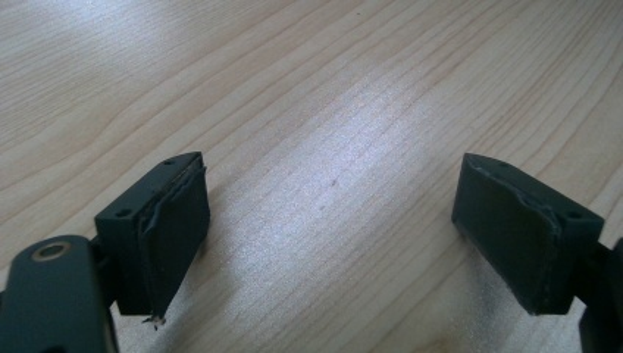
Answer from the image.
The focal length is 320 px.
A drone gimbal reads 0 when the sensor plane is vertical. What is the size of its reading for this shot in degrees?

66

